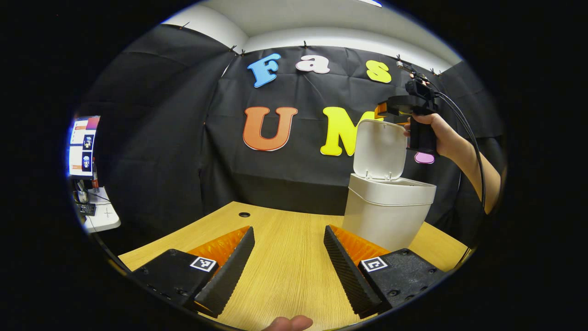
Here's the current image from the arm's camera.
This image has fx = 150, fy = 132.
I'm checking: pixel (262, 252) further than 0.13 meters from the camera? Yes.
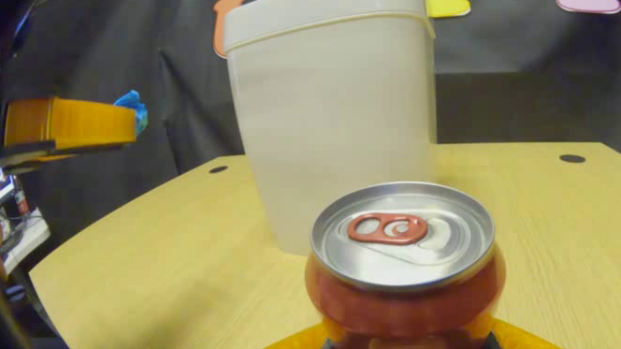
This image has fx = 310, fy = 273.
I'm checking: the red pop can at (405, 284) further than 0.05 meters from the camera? Yes.
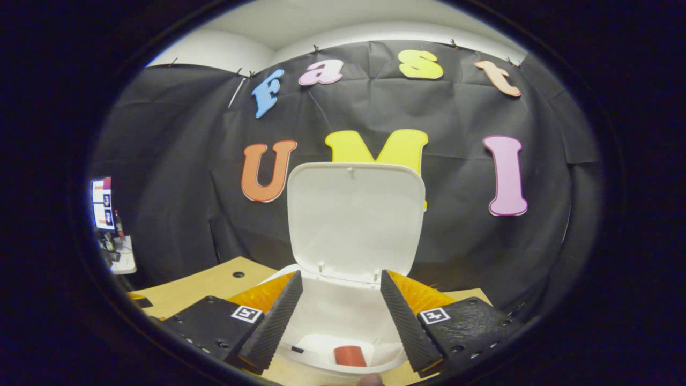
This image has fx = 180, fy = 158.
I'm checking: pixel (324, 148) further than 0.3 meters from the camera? Yes.
